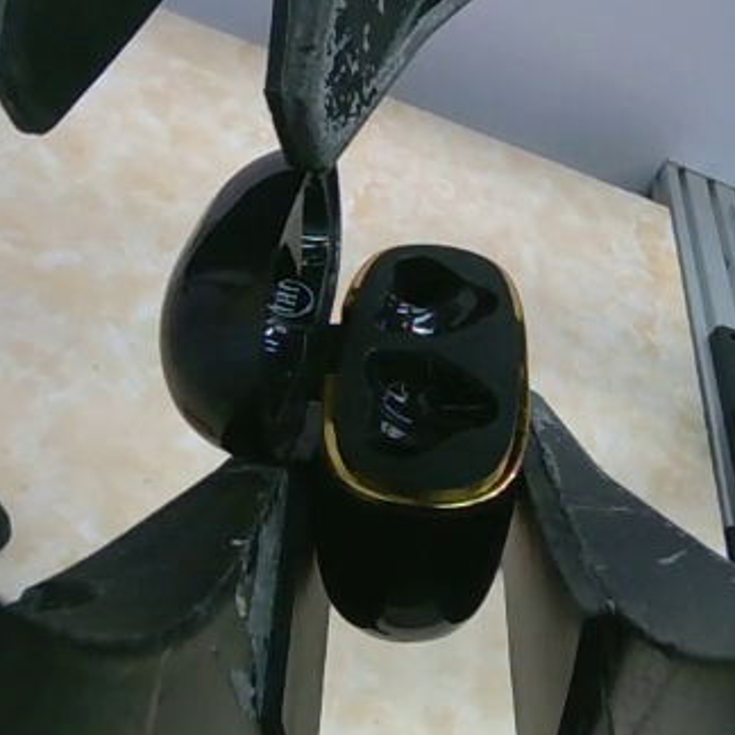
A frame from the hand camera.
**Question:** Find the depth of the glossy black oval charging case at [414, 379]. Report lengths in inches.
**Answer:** That's 4.4 inches.

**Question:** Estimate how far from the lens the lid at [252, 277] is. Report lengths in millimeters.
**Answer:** About 106 millimeters.

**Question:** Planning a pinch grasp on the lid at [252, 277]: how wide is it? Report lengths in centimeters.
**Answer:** The lid at [252, 277]: about 1.9 centimeters.

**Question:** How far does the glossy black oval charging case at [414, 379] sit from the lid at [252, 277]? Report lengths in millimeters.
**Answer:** Just about 22 millimeters.

